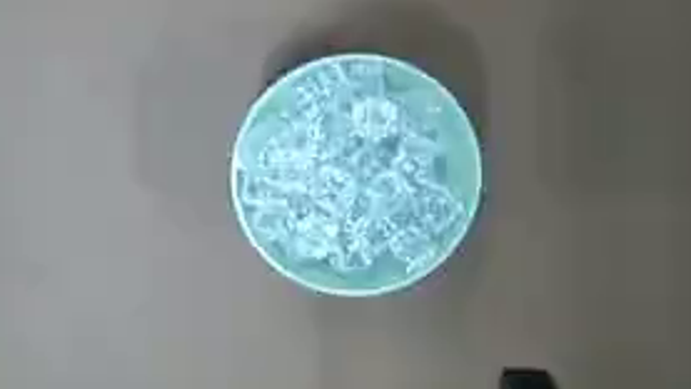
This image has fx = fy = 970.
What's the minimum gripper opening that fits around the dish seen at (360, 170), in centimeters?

13.8

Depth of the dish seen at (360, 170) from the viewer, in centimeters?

53.3

